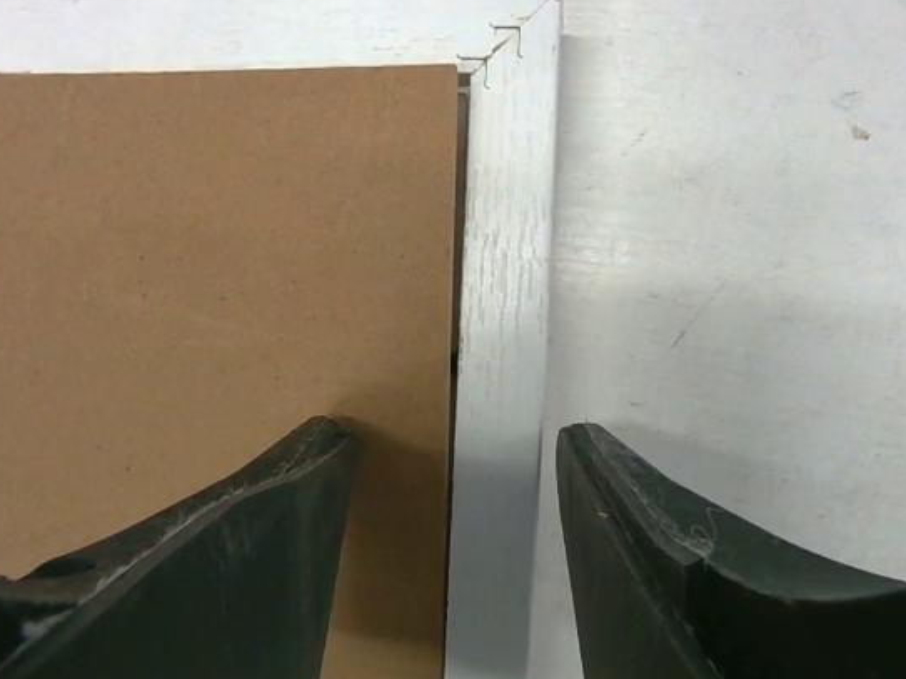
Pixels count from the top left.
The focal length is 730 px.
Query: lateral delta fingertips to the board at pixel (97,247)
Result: I'd say 3.1 inches to the left.
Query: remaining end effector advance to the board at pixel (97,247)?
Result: I'd say 1.5 inches.
